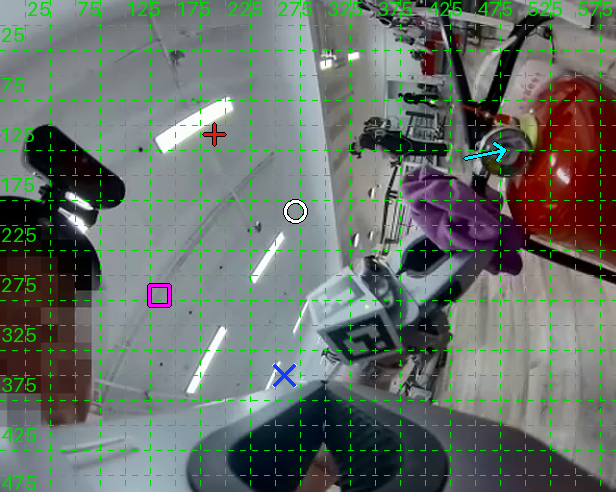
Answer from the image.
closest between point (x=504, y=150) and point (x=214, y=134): Point (x=504, y=150)
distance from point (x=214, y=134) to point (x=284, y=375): 604 cm
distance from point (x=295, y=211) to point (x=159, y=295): 354 cm
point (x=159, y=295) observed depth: 265 cm
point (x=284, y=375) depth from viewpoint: 549 cm
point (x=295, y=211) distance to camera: 531 cm
